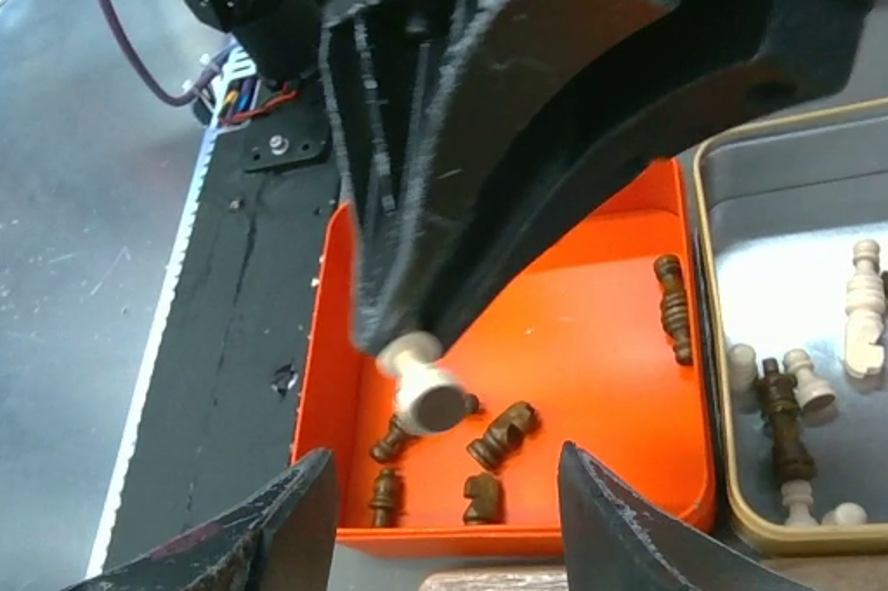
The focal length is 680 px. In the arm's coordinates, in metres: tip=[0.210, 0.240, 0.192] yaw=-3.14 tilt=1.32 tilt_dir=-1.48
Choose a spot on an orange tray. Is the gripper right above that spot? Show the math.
Orange tray: at (571, 338)
Going straight down, the gripper lands at: (575, 581)
Gap right in the image ≈ 0.005 m
Gap up in the image ≈ 0.122 m
Image right, in the arm's axes = (cos(yaw), sin(yaw)) = (cos(-3.14), sin(-3.14)) = (-1.000, -0.002)
Image up, in the arm's axes = (-sin(yaw), cos(yaw)) = (0.002, -1.000)
Move = gap right × image right + gap up × image up = 0.005 × (-1.000, -0.002) + 0.122 × (0.002, -1.000) = (-0.005, -0.122) m
Goal = tip + move = (0.210, 0.240) + (-0.005, -0.122) = (0.205, 0.118) m
Distance to move = √((-0.005)² + (-0.122)²) = 0.122 m
Lined up (within 0.02 m)? 0.122 ≥ 0.02, so no
